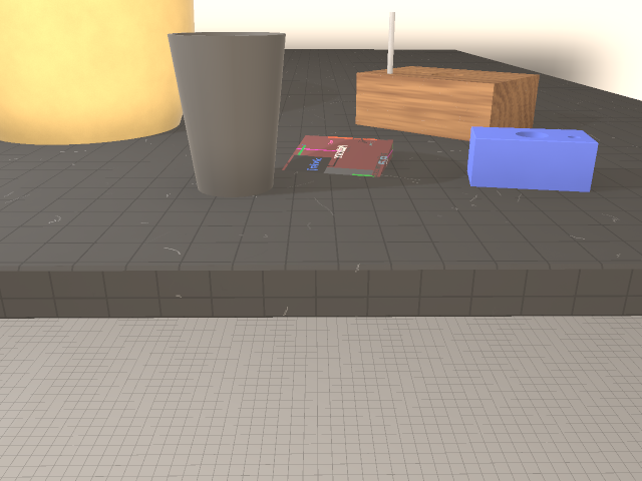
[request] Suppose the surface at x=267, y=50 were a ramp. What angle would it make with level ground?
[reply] Approx. 84°.
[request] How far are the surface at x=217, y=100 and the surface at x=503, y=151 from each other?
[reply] Approx. 20.2 centimetres.
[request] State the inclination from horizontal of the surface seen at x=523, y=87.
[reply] Approx. 90°.
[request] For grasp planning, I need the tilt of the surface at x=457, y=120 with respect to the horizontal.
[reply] Approx. 90°.
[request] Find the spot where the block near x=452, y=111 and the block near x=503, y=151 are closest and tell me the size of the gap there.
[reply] Approx. 10.7 centimetres.
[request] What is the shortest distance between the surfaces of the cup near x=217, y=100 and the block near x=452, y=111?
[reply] Approx. 22.2 centimetres.
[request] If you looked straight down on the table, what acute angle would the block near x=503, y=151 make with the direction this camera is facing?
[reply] Approx. 80°.
